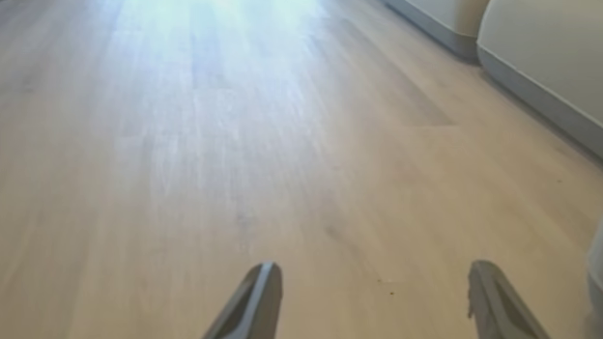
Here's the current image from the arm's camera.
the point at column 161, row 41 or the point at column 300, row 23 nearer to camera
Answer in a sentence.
The point at column 161, row 41 is closer to the camera.
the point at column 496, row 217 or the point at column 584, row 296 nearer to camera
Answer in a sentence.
The point at column 584, row 296 is closer to the camera.
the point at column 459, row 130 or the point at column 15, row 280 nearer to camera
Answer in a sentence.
The point at column 15, row 280 is closer to the camera.
